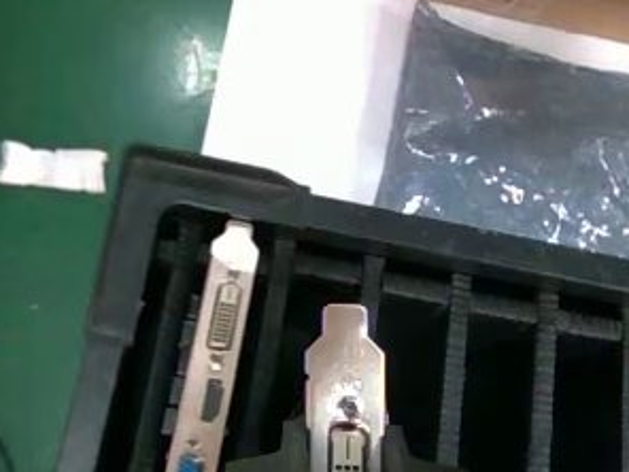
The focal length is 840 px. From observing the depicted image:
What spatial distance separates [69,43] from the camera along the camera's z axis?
1220mm

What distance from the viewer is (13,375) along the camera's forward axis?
1.095m

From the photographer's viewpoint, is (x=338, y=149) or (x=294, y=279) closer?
(x=294, y=279)

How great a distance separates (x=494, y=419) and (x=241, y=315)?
0.145 meters

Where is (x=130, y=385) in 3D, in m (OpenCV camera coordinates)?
(-0.071, 0.057, 0.329)

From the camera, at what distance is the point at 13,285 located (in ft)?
3.677

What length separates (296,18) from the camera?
0.523 metres

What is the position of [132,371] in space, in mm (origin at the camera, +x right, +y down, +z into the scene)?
(-71, 52, 329)

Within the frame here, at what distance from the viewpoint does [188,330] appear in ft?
1.096

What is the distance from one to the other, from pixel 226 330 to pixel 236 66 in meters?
0.234

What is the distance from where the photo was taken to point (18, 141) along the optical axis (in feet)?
3.840

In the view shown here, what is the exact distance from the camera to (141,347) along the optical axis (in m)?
0.333

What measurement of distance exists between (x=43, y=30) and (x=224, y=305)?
3.358 ft

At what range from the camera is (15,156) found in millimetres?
1159

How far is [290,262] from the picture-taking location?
0.346 metres

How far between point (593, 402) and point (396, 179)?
17.2cm

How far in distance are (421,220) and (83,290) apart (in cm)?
86.7

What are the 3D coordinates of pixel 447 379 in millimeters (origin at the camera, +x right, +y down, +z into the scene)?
(55, 59, 359)

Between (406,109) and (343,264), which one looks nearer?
(343,264)

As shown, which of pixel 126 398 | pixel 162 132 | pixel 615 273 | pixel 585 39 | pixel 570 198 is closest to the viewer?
pixel 126 398

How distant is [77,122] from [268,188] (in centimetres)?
93.5

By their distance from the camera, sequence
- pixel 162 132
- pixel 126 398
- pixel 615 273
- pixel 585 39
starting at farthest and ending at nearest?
pixel 162 132, pixel 585 39, pixel 615 273, pixel 126 398

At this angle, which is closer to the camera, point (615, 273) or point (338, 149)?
point (615, 273)
